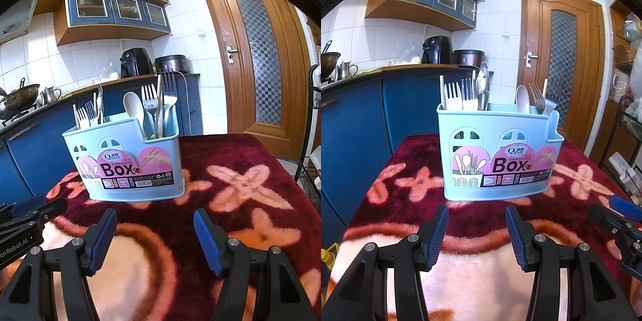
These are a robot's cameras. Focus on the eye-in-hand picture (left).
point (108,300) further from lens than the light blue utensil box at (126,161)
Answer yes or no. No
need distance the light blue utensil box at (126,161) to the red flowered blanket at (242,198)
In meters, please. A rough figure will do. 0.19
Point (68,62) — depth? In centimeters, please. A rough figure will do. 89
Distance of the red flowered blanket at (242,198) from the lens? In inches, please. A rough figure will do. 8
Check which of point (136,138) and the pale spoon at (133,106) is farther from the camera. pale spoon at (133,106)
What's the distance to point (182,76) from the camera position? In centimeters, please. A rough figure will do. 120
